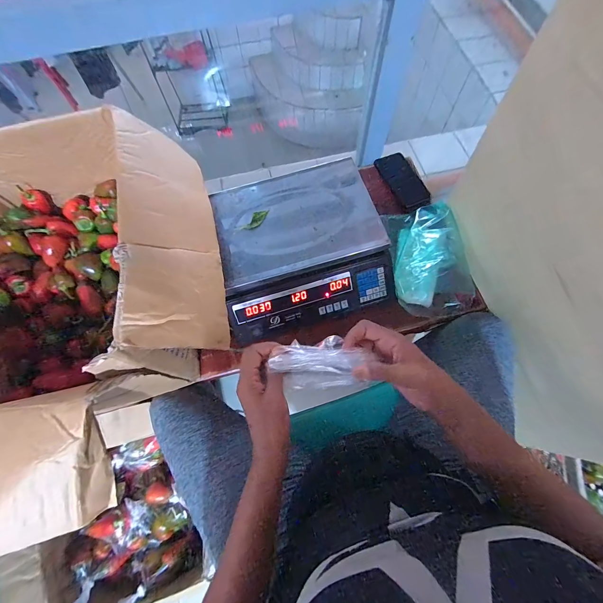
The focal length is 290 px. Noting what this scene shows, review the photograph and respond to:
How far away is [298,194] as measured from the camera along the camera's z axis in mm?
590

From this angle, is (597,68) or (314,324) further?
(314,324)

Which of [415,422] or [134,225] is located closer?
[415,422]

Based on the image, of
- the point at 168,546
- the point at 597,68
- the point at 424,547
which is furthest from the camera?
the point at 168,546

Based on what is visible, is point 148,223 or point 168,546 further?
point 168,546

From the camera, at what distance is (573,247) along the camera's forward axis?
15.12 inches

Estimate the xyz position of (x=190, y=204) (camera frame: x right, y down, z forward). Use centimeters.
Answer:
(-19.3, -16.9, 49.7)

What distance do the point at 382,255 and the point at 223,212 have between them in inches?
13.09

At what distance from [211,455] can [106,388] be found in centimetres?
21.3

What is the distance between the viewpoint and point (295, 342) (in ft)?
1.250

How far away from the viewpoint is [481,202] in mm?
527

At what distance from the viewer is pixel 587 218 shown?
35.4 cm

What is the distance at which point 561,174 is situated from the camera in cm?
37.3

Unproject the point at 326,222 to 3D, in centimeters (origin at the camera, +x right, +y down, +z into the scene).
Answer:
(4.9, -15.8, 56.8)

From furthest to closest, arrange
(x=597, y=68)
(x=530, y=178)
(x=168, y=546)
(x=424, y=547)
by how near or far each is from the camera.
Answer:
(x=168, y=546), (x=530, y=178), (x=597, y=68), (x=424, y=547)

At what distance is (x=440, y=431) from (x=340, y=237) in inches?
14.15

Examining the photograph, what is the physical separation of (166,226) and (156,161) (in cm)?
13.2

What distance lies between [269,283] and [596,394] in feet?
1.748

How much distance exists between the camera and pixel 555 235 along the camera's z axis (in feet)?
1.332

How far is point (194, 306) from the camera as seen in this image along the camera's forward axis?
1.368 feet

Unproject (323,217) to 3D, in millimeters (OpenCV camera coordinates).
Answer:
(44, -167, 572)

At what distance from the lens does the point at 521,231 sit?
461 mm

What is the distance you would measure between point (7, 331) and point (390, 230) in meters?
0.798
